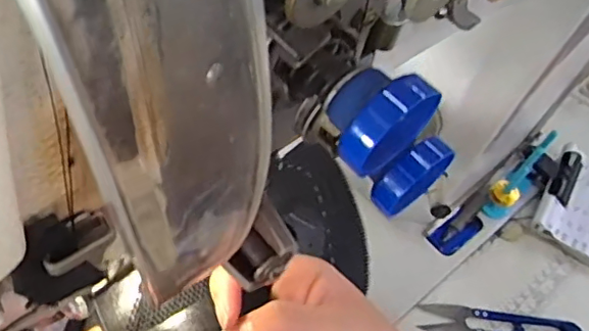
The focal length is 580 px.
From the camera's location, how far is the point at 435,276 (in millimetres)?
516

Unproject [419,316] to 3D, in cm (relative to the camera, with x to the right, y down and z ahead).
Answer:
(10.0, 12.2, 49.2)

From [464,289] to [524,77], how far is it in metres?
0.21

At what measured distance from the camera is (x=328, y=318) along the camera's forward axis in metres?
0.27

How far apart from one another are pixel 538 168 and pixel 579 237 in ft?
0.23

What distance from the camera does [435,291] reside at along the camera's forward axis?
0.51m

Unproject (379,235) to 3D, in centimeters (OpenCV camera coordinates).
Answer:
(7.1, 5.9, 50.8)

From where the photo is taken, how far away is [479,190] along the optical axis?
0.55 meters

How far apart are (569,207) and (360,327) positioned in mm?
351

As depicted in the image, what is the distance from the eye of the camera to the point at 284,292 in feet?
0.94

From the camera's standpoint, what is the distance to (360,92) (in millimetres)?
111

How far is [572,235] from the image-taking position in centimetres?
53.1

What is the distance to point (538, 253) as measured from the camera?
536mm

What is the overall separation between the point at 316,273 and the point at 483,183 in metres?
0.31

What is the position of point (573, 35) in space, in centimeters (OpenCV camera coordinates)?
(15.2, -7.2, 33.2)

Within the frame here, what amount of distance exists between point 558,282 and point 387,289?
5.75 inches

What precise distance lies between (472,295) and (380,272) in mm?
80

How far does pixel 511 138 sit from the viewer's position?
552 mm
